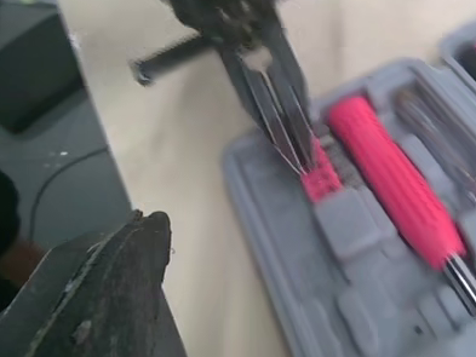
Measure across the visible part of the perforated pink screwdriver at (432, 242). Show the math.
True span ≈ 1.9 cm
Edges: (417, 252), (456, 227)
Span in the image = sqrt((456 - 417)^2 + (252 - 227)^2) = 46 px
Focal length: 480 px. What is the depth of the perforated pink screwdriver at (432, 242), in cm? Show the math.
Distance from the camera = focal length * true span / span in the image = 480 * 1.9 / 46 = 19.8 cm
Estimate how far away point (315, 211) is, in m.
0.220
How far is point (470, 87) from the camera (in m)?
0.237
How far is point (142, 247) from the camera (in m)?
0.084
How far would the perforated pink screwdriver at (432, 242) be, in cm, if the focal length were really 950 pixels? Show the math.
Distance from the camera = focal length * true span / span in the image = 950 * 1.9 / 46 = 39.2 cm
